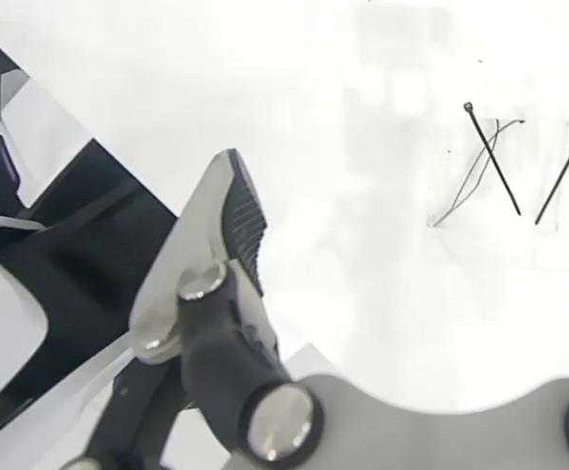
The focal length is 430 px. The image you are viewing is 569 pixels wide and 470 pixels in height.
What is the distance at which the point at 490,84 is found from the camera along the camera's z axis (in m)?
0.232

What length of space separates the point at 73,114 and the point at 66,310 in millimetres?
409

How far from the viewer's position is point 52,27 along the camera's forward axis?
12.86 inches

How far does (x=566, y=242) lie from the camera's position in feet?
0.835

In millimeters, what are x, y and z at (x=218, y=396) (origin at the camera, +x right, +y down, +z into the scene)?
(-8, 23, 81)

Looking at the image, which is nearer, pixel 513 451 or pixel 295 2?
pixel 513 451

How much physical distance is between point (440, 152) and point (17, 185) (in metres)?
0.757

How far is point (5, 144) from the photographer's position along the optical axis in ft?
2.748

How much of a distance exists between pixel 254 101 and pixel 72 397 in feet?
0.900

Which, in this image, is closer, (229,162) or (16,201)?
(229,162)

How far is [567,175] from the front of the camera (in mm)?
236

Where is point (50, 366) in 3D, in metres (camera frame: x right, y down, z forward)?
(-0.249, 0.135, 0.697)

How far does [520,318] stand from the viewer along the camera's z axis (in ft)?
0.950

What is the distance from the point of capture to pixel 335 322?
343mm

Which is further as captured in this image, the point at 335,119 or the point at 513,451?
the point at 335,119

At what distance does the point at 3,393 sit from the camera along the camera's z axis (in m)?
0.391

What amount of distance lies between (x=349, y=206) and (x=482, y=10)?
0.157 metres
